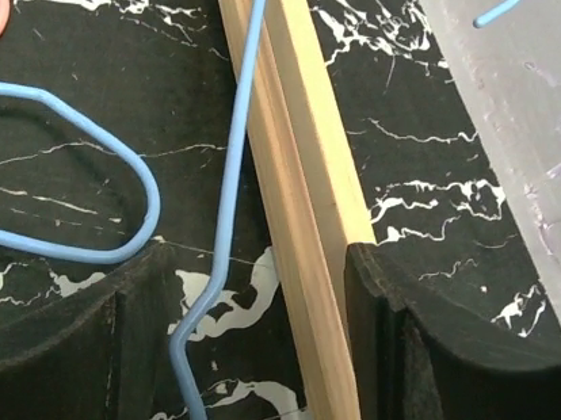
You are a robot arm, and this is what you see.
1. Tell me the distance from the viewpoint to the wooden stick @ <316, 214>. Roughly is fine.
171 mm
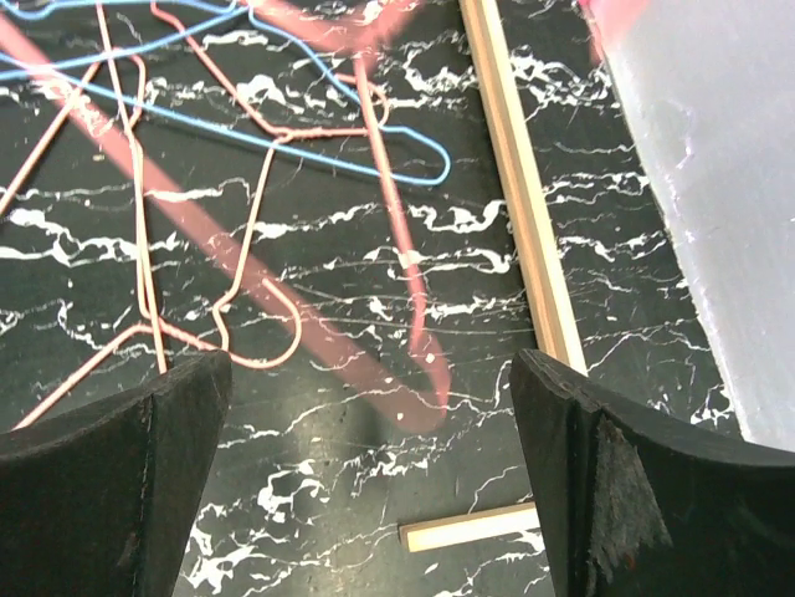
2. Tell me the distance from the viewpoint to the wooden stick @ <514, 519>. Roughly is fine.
326 mm
